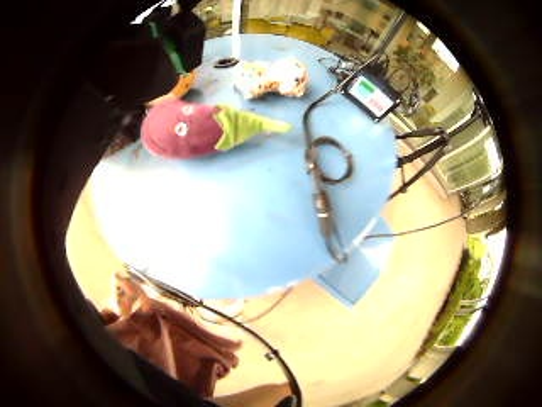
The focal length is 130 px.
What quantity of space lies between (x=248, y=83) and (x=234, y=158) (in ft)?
0.495

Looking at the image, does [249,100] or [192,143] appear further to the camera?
[249,100]

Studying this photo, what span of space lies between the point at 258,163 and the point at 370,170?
0.222m

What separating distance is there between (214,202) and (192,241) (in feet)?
0.215

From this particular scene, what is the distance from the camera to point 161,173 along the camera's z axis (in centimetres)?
16.3

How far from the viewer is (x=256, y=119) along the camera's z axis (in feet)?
0.502

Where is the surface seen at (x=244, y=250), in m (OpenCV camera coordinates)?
(-0.042, 0.074, 0.165)

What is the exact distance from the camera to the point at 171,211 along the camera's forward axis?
0.516 feet

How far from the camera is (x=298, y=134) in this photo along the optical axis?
8.54 inches

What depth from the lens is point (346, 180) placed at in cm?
19.6

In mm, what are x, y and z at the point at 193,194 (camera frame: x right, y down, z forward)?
(-119, -3, 168)

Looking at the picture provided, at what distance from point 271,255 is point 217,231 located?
0.082 metres

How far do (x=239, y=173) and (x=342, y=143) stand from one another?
0.204 m

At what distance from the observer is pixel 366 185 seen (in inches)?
8.36

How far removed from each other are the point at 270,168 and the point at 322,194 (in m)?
0.086

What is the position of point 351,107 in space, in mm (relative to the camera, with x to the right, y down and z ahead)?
(193, -224, 250)

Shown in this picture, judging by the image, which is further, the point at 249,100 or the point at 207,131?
the point at 249,100

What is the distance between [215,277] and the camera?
0.151m

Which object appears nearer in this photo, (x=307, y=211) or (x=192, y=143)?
(x=192, y=143)

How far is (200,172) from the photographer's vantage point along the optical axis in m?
0.174

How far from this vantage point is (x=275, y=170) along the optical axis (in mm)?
193
